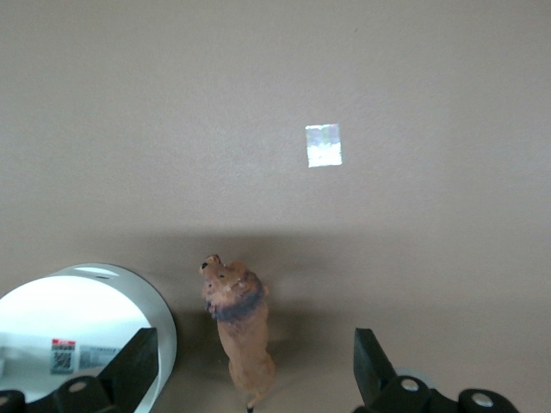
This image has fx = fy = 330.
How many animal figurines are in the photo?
There is one animal figurine.

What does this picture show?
It shows an orange-brown animal figurine with a dark band around its neck, a white round object with a label, and a small shiny square on a plain beige surface, with black gripper jaws at the bottom edge.

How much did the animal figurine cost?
I can't tell the figurine's price from the photo.

By how much does the camera's distance to the white round-based stand at pixel column 82, row 335 exceed its distance to the point at column 135, row 341? Use centimeters. Leave out the unit.
7.9

